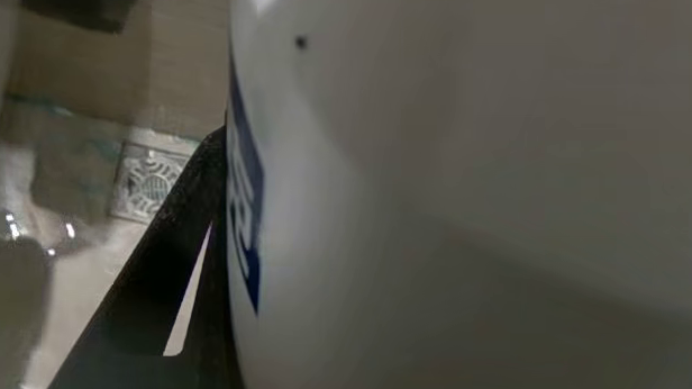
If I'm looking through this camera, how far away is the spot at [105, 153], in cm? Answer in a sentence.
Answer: In this image, the depth of the spot at [105, 153] is roughly 94.9 centimetres.
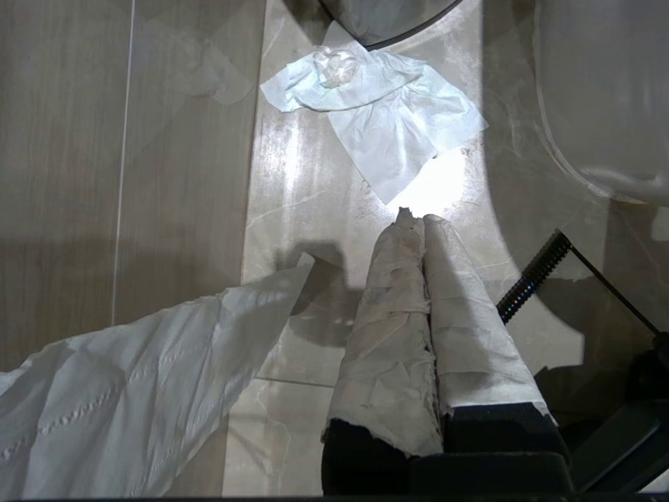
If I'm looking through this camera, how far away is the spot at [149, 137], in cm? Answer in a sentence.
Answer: In this image, the depth of the spot at [149, 137] is roughly 35.6 centimetres.
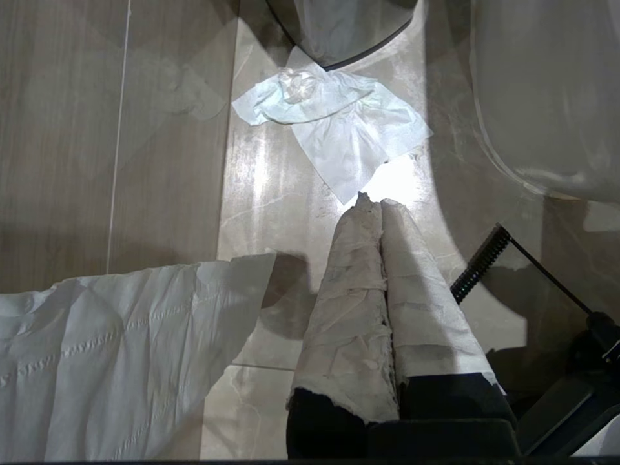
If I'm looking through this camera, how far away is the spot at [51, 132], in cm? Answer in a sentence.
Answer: In this image, the depth of the spot at [51, 132] is roughly 28.1 centimetres.
